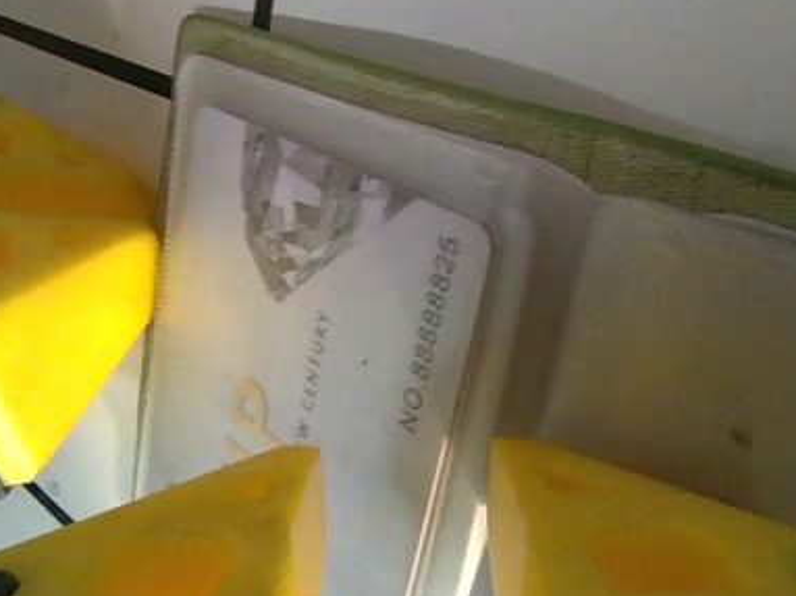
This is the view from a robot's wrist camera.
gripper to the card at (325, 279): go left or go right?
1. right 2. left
2.
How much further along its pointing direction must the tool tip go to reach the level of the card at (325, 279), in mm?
22 mm
